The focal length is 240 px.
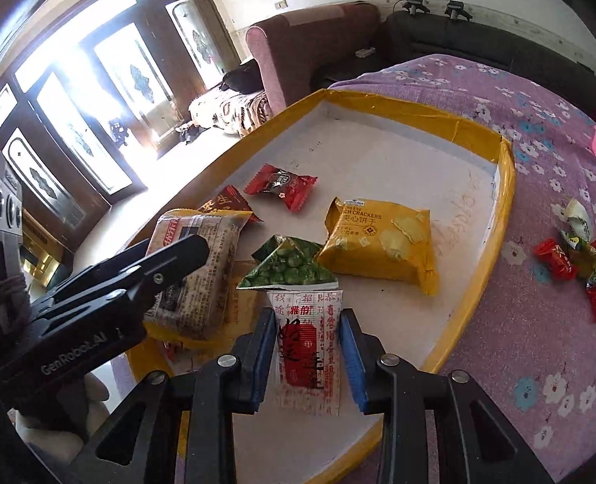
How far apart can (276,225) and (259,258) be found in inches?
1.96

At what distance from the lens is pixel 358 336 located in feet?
0.301

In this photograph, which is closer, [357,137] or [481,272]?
[481,272]

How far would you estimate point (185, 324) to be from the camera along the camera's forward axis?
0.127m

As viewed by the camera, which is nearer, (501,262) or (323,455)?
(323,455)

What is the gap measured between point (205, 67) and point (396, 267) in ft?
11.072

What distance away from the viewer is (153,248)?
156 mm

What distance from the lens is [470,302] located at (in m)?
0.087

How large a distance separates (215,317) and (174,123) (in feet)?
10.582

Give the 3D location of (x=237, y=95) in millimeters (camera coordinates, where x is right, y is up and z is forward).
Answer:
(-499, 1206, 1677)

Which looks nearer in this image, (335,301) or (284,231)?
(335,301)

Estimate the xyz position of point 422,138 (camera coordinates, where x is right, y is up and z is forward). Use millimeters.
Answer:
(128, 109, 210)

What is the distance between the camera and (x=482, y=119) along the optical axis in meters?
0.214

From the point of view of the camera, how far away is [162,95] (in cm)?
218.5

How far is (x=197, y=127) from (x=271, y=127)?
2.764m

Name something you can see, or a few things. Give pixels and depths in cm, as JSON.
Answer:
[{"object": "white-and-red sachet", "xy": [307, 347], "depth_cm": 11.4}]

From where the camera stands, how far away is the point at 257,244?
0.627 ft

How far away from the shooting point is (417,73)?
1.099 ft
